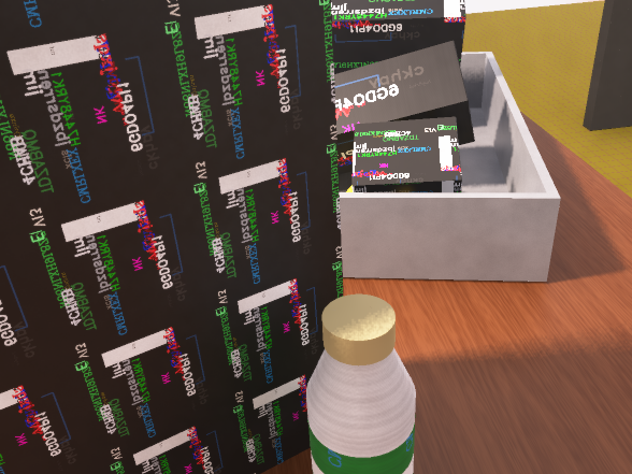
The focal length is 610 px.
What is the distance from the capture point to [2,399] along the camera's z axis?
9.74 inches

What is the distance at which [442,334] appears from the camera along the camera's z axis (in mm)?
447

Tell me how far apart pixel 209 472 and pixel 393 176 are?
0.277m

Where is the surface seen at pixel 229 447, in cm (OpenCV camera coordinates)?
(-4.6, 11.3, 33.0)

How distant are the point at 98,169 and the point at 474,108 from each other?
26.72 inches

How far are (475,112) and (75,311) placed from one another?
66.8cm

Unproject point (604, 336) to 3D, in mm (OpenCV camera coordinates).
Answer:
(203, 70, 436)

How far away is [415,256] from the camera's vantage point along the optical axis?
0.493 metres

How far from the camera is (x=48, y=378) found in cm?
25.5

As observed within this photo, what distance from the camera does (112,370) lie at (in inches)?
10.60

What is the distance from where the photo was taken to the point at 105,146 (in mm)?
226

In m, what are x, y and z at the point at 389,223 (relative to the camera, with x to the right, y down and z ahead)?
(0.057, -0.011, 0.480)

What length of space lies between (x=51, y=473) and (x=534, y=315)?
34.1cm

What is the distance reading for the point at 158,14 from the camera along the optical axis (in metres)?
0.216

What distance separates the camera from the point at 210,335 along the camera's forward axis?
290 millimetres

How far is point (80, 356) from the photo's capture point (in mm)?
258

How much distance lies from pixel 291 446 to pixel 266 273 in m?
0.124

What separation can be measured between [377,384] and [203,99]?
133 mm
